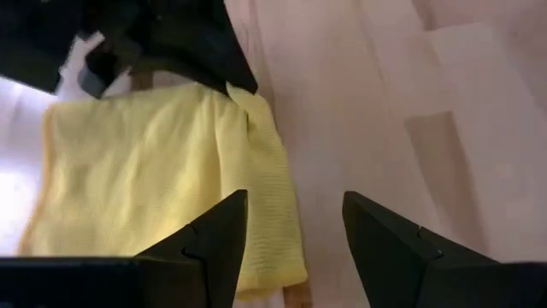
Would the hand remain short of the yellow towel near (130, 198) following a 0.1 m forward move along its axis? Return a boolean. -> false
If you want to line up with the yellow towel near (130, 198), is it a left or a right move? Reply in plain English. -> The yellow towel near (130, 198) lies to the gripper's left.
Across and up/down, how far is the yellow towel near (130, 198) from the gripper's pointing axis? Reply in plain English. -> In the gripper's own frame, pointing the fingers straight at the yellow towel near (130, 198) calls for a shift of 0.107 m left and 0.033 m down.
